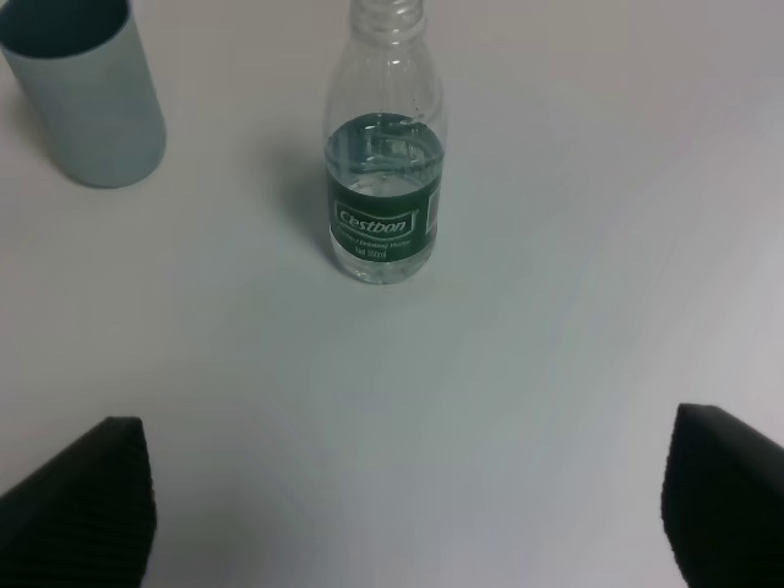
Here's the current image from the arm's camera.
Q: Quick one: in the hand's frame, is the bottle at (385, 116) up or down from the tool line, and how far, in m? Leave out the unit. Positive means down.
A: -0.019
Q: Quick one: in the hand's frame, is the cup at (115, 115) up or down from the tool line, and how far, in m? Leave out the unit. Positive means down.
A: -0.005
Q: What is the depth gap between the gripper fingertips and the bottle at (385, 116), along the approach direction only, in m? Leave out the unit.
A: 0.236
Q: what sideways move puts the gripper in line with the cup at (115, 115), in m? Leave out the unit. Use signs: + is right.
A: -0.145
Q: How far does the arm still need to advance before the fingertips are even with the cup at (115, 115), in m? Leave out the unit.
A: 0.323
